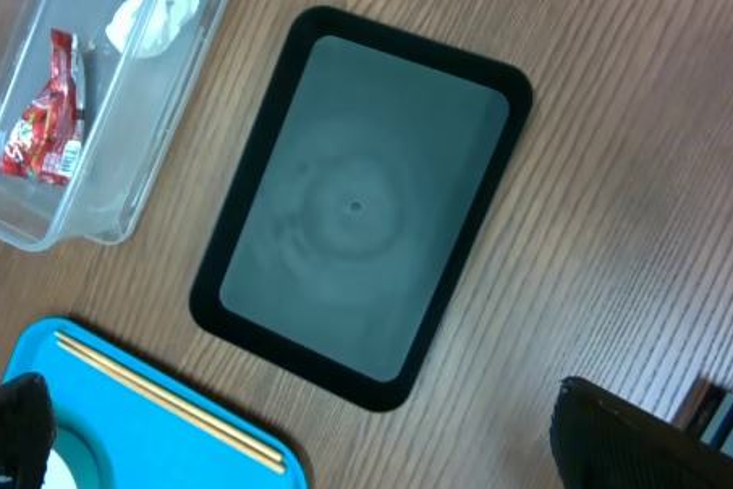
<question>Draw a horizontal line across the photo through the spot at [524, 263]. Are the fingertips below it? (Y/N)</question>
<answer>Y</answer>
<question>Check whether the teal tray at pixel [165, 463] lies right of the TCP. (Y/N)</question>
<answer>N</answer>
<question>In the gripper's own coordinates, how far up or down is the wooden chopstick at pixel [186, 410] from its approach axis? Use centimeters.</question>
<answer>27.8 centimeters down</answer>
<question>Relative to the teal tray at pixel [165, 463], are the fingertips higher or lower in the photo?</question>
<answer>Higher</answer>
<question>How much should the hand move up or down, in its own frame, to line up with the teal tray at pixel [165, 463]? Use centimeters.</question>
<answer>33.1 centimeters down</answer>
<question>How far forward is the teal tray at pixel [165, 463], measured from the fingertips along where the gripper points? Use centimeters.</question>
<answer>Approx. 26.1 centimeters</answer>
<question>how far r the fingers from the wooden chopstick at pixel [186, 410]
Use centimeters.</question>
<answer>Approx. 40.3 centimeters</answer>
